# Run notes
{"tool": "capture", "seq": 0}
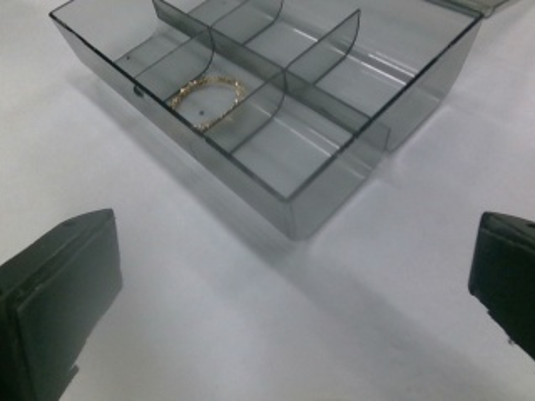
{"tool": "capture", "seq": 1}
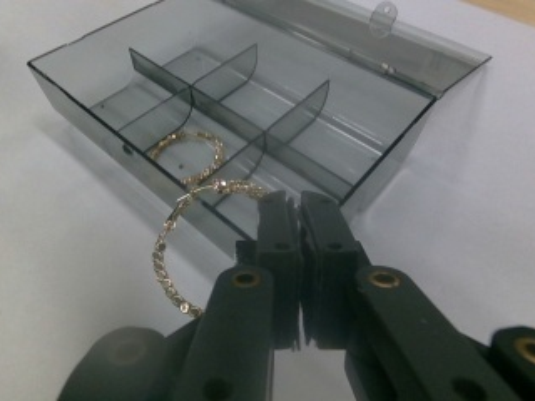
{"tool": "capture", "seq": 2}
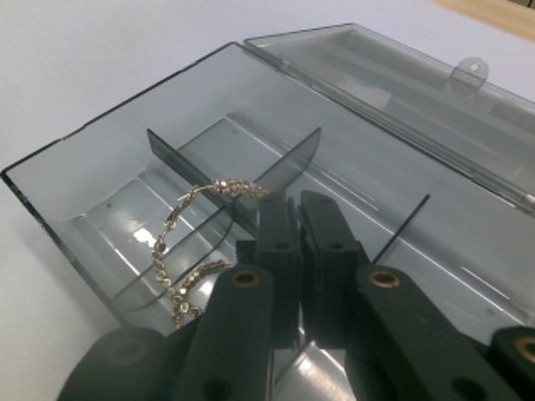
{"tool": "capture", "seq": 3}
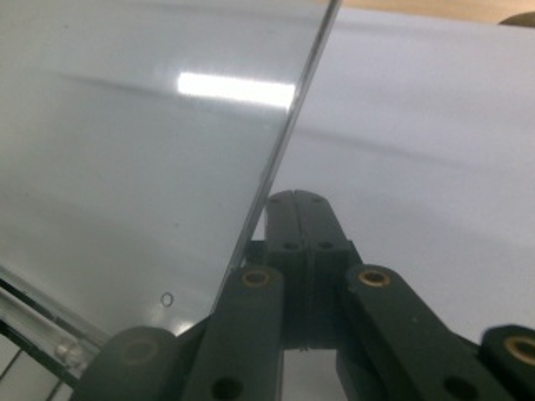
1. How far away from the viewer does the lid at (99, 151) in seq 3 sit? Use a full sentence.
From the look of it, the lid at (99, 151) in seq 3 is 17.8 centimetres from the camera.
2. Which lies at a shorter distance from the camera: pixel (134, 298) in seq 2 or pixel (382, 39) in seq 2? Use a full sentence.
Out of pixel (134, 298) in seq 2 and pixel (382, 39) in seq 2, closest to the camera is pixel (134, 298) in seq 2.
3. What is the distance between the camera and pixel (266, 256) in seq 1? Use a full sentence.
Pixel (266, 256) in seq 1 lies at roughly 7.7 centimetres from the camera.
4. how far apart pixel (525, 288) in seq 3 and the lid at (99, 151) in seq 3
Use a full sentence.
The direct distance between pixel (525, 288) in seq 3 and the lid at (99, 151) in seq 3 works out to 18.3 centimetres.
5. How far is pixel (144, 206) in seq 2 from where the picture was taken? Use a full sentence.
Pixel (144, 206) in seq 2 is at a depth of 17.7 centimetres.
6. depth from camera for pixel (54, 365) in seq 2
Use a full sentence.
The depth of pixel (54, 365) in seq 2 is 13.6 centimetres.
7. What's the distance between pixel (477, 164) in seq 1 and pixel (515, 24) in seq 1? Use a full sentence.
Pixel (515, 24) in seq 1 lies at a distance from pixel (477, 164) in seq 1 of about 17.7 centimetres.
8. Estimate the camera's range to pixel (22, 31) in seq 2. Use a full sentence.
The distance from the camera to pixel (22, 31) in seq 2 is 26.2 centimetres.
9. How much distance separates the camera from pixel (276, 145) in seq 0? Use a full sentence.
The camera sees pixel (276, 145) in seq 0 at a depth of 18.3 centimetres.
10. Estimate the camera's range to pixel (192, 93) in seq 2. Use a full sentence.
From the lens, pixel (192, 93) in seq 2 is about 18.2 centimetres away.
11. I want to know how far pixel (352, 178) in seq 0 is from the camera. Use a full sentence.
The estimated depth of pixel (352, 178) in seq 0 from the camera is 15.1 centimetres.
